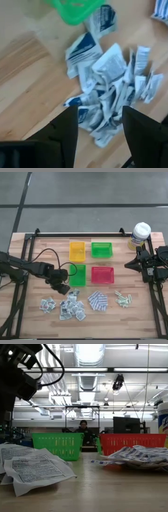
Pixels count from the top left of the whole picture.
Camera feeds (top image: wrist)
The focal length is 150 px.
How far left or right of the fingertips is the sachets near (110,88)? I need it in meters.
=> 0.019m to the right
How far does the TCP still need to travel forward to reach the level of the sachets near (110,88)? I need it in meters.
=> approx. 0.089m
